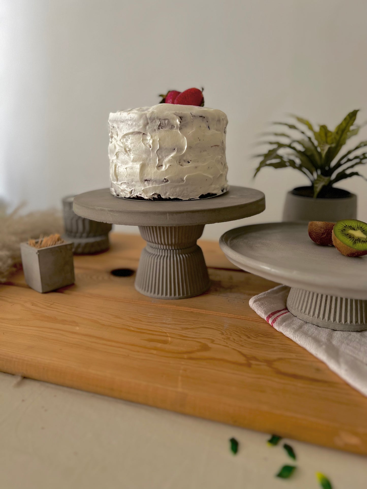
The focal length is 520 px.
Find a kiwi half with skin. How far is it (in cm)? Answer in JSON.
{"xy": [321, 232], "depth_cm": 65.4}
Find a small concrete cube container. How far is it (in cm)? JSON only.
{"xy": [48, 266], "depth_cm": 75.0}
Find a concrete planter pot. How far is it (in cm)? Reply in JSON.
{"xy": [319, 206], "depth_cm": 80.6}
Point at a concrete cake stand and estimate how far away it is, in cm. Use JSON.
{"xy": [170, 234], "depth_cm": 70.6}
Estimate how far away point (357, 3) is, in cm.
98.8
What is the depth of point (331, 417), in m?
0.509
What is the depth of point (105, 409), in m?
0.550
